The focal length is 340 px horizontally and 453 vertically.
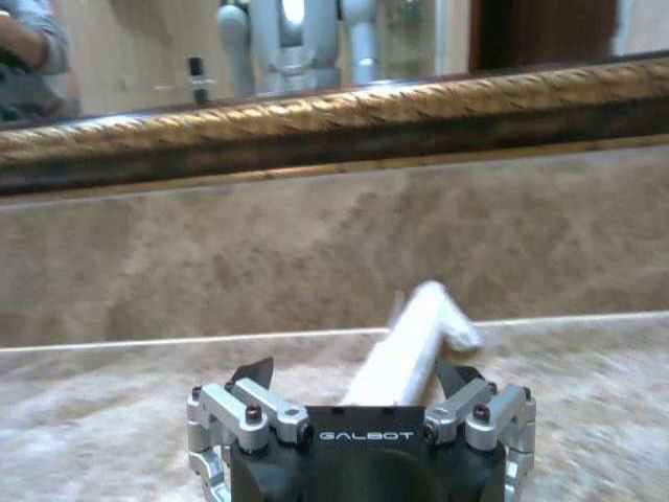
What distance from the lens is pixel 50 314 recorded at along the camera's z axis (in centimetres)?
37.1

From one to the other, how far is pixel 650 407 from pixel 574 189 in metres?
0.144

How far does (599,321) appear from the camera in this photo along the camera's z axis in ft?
1.071

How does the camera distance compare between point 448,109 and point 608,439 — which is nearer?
point 608,439

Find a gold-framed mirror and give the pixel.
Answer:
[346, 111]

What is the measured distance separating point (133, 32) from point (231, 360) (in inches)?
84.12

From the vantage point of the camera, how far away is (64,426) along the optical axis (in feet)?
0.908

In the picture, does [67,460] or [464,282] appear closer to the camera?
[67,460]

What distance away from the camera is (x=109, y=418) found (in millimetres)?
280

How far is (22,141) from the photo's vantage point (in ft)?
1.039

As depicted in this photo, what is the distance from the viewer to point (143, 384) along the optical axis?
0.312 meters

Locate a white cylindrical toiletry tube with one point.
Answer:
(413, 341)

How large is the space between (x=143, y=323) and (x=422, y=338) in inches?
11.67

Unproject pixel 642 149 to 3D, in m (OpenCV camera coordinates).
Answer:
(0.271, -0.073, 0.298)

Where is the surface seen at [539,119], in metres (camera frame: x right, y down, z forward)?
(0.175, -0.090, 0.290)

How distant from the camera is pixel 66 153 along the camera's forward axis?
31.9cm

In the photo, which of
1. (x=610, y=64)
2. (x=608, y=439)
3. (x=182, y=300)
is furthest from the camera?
(x=182, y=300)

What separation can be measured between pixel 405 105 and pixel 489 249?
133 millimetres

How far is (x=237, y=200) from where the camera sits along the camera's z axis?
33.2 cm
